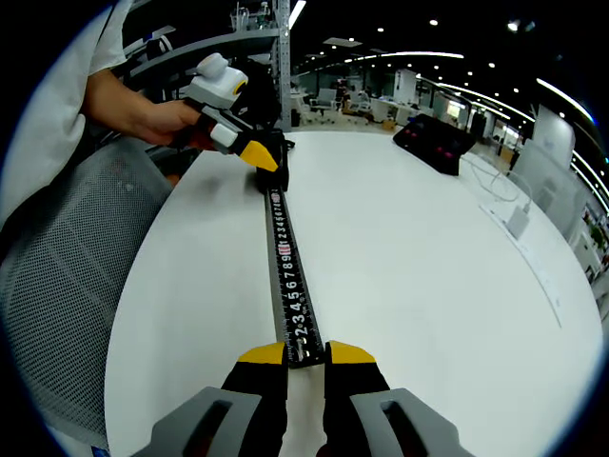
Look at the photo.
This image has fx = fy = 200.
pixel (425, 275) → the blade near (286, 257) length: 13.9cm
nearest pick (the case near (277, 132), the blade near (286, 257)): The blade
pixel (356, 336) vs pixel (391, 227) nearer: Pixel (356, 336)
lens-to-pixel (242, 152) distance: 23.4cm
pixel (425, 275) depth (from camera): 17.6cm
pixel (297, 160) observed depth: 39.0cm
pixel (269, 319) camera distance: 14.8cm
